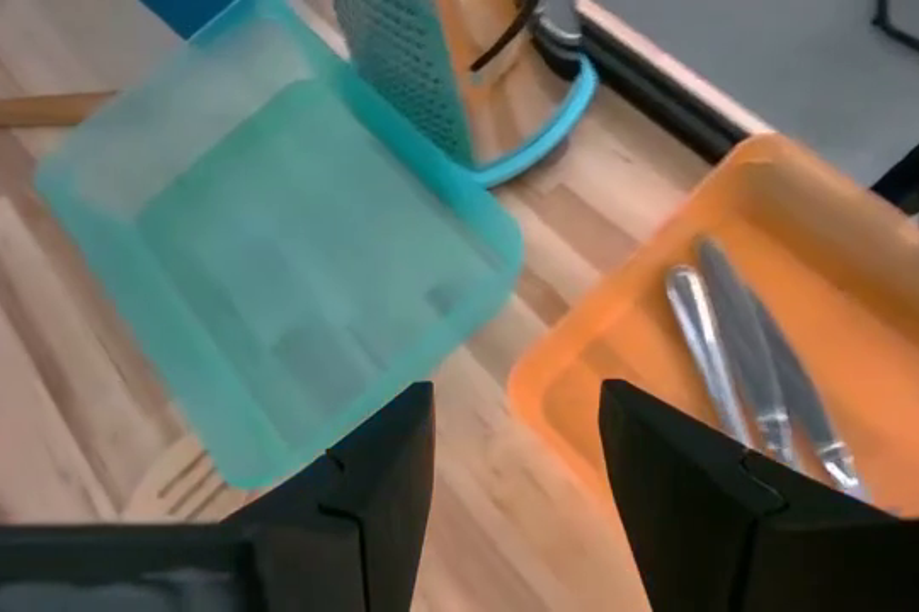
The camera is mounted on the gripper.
The approach-axis offset between the TCP and the thin silver metal utensil at (688, 296) is 8 in.
Measured sideways from the fingers, the position of the thin silver metal utensil at (688, 296) is 4 in right.
Looking down the gripper's axis, the fingertips are behind the orange tray at (884, 305) by 7 in.
Horizontally, the orange tray at (884, 305) is offset from the gripper to the right.
